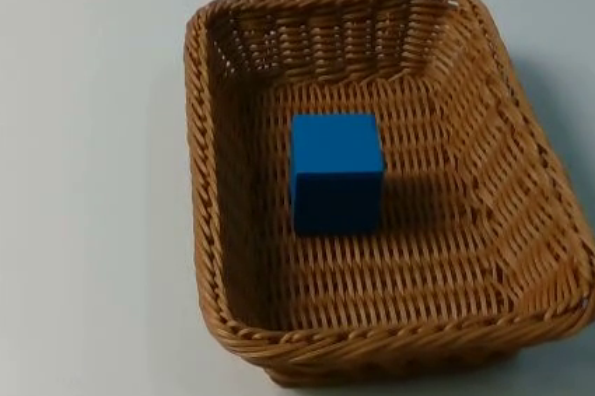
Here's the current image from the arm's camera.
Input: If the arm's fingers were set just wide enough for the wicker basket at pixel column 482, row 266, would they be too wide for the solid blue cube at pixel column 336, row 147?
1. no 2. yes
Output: 2.
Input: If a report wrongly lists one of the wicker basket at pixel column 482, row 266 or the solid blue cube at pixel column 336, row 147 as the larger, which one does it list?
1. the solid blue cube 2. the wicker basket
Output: 1.
